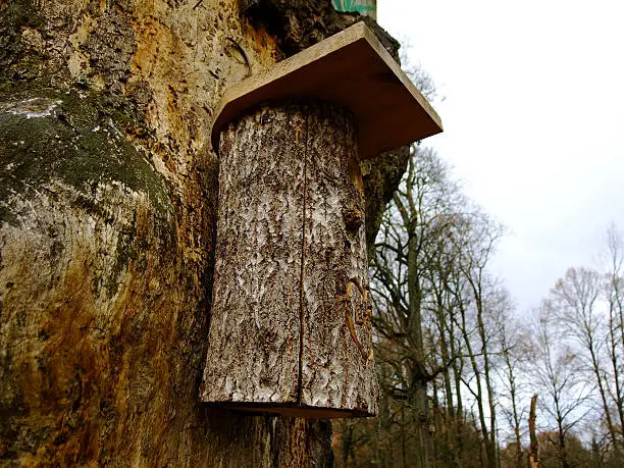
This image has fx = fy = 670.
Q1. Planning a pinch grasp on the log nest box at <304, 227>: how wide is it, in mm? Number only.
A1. 163

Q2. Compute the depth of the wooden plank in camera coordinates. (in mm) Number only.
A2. 775

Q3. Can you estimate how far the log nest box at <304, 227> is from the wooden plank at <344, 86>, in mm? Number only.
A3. 176

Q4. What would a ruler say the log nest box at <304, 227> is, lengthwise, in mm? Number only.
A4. 415

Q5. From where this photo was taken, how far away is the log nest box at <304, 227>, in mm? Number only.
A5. 731

